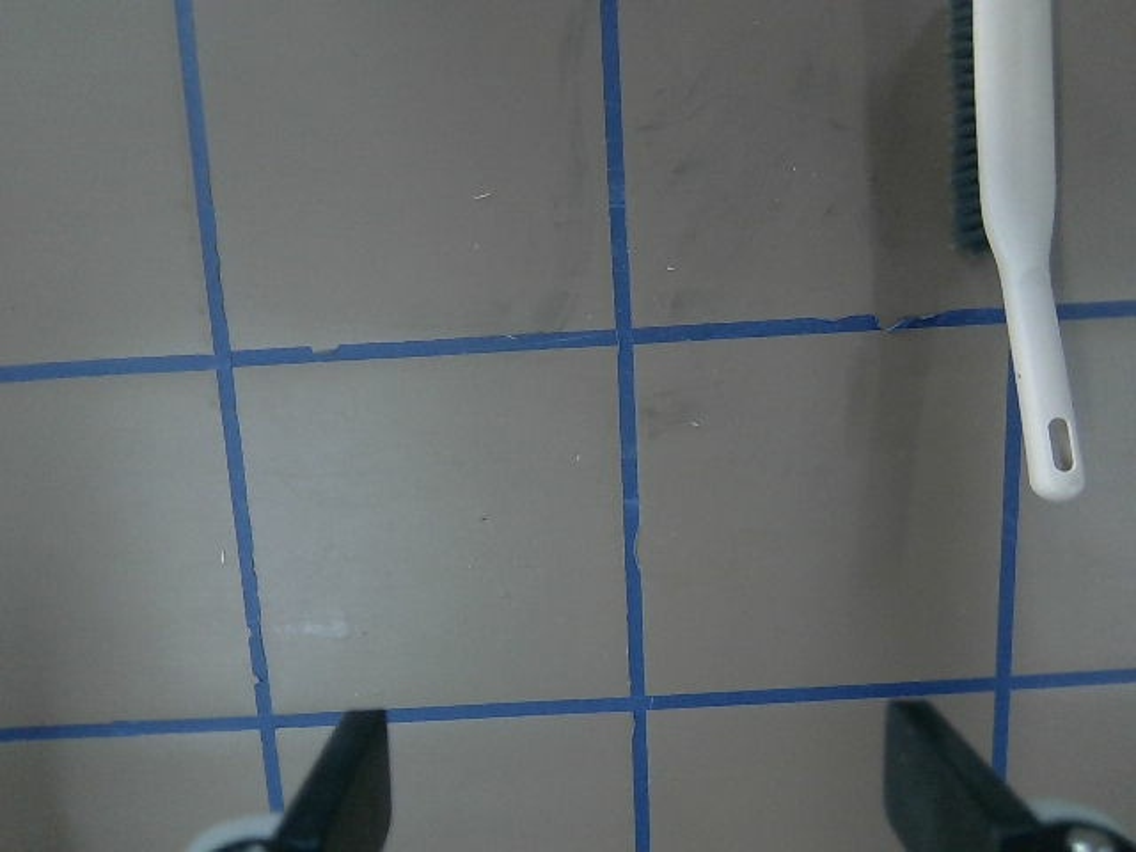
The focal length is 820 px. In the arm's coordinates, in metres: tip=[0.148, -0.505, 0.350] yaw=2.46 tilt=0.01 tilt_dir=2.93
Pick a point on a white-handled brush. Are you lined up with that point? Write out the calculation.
White-handled brush: at (1012, 31)
Where the gripper would land: (593, 464)
Offset right in the picture ≈ 0.217 m
Offset up in the picture ≈ 0.226 m
Picture right, in the arm's axes = (cos(yaw), sin(yaw)) = (cos(2.46), sin(2.46)) = (-0.777, 0.630)
Picture up, in the arm's axes = (-sin(yaw), cos(yaw)) = (-0.630, -0.777)
Move = offset right * picture right + offset up * picture up = 0.217 * (-0.777, 0.630) + 0.226 * (-0.630, -0.777) = (-0.311, -0.039) m
Target = tip + move = (0.148, -0.505) + (-0.311, -0.039) = (-0.163, -0.544) m
Distance to move = sqrt((-0.311)^2 + (-0.039)^2) = 0.313 m
Lined up (within 0.02 m)? 0.313 >= 0.02, so no
